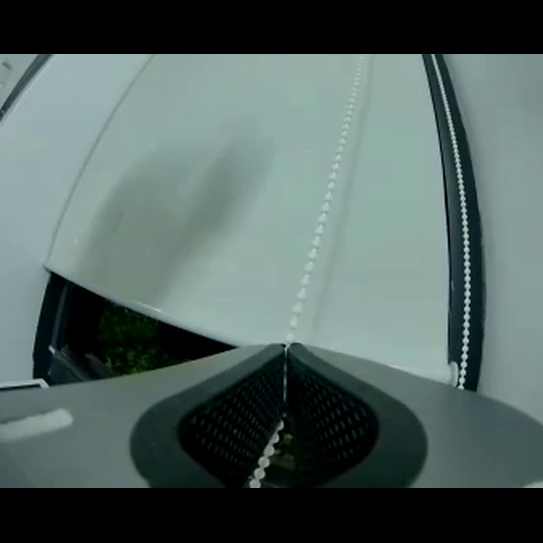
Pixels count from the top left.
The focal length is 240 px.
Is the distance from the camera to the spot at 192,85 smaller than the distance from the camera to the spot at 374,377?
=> No.
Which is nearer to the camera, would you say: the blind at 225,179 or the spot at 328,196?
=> The spot at 328,196 is closest.
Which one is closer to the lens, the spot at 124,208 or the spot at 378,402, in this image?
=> The spot at 378,402 is closer to the camera.
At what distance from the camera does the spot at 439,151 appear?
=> Roughly 8.6 inches from the viewpoint.
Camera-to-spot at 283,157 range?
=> 11.4 inches or so.
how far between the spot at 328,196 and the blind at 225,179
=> Straight line: 5.7 inches.
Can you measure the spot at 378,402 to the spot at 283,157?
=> I get 11.4 inches.
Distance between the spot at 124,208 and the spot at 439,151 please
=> Just about 18.9 inches.
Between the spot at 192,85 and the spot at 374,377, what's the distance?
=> 22.1 inches or so.
